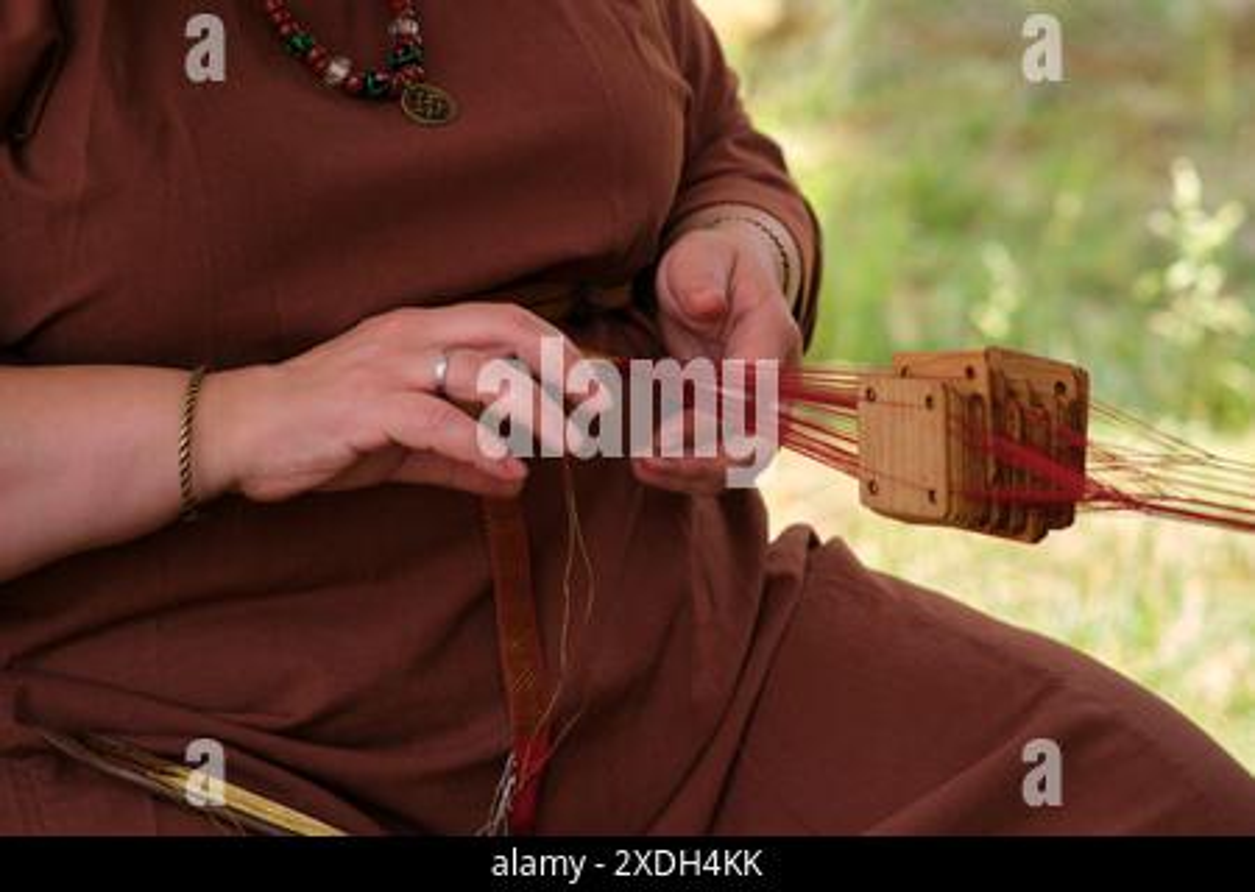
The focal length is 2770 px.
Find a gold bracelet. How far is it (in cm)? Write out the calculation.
Position in the image: (188, 447)
Edges: (185, 519), (193, 372)
Apparent size = sqrt((193 - 185)**2 + (519 - 372)**2) = 147 px
Actual size ~ 6.0 cm
Depth = focal length * actual size / apparent size = 2770 * 6.0 / 147 = 113.1 cm
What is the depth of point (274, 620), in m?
1.17
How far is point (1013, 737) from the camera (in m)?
1.21
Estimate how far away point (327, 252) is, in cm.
115.9
